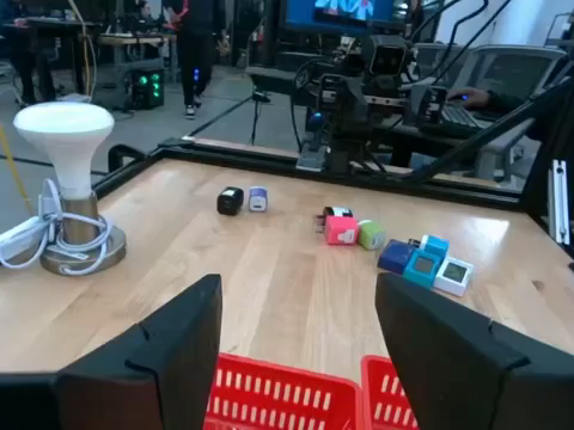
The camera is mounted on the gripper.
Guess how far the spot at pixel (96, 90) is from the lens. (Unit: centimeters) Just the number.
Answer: 438.5
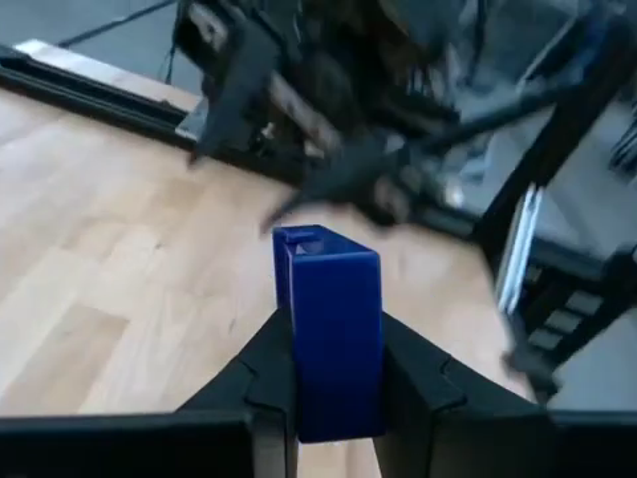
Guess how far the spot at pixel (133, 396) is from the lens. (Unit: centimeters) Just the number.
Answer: 29.0
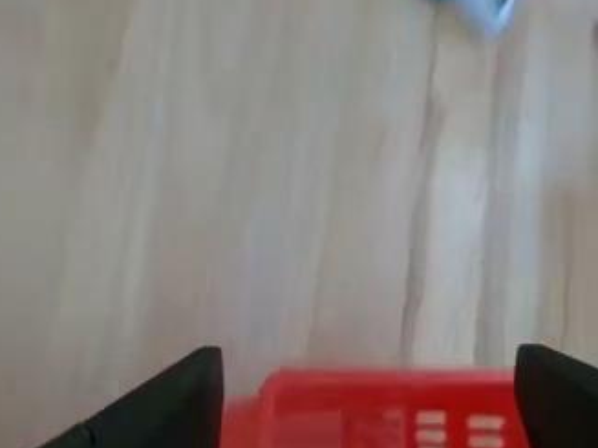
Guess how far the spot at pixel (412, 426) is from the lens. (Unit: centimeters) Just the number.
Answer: 21.9
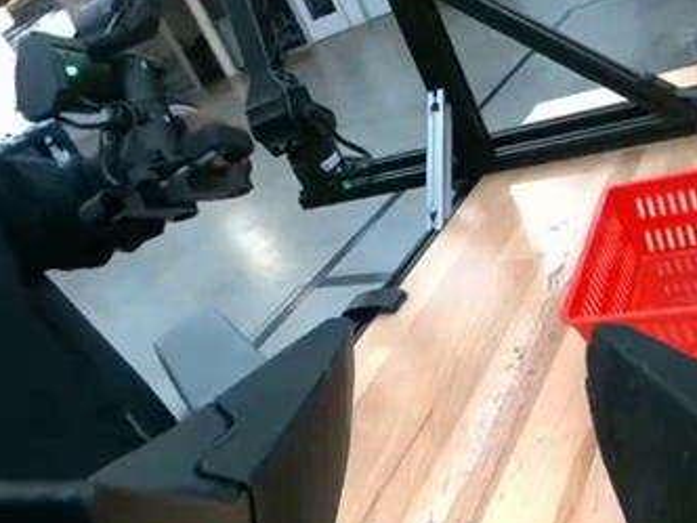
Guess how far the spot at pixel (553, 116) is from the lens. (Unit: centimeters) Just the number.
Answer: 78.4
